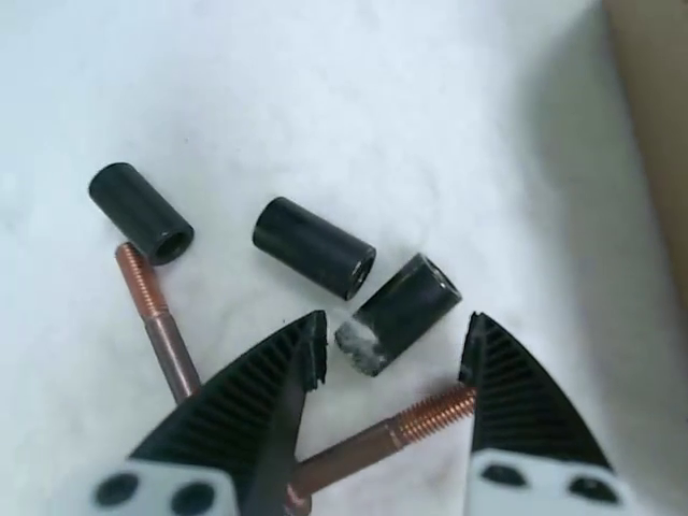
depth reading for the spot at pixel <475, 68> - 16.3 centimetres
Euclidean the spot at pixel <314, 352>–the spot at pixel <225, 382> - 2.7 centimetres
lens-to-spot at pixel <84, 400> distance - 20.1 centimetres
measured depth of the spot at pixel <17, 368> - 20.9 centimetres
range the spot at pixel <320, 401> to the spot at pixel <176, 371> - 5.4 centimetres
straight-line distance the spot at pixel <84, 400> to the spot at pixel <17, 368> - 3.7 centimetres
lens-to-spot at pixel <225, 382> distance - 10.6 centimetres
